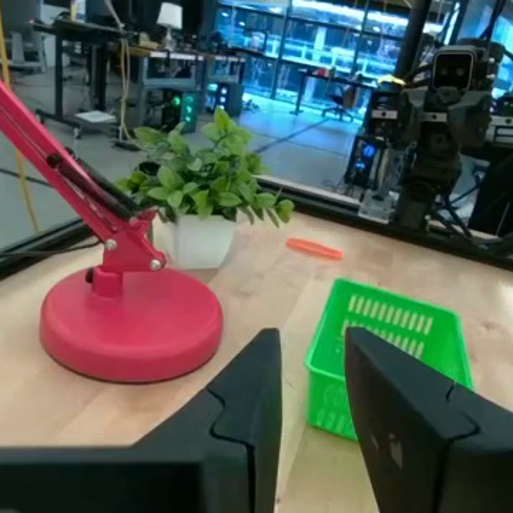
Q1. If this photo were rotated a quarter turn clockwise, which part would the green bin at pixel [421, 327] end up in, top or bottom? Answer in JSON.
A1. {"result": "bottom"}

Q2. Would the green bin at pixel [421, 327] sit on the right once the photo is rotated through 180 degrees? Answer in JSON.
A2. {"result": "no"}

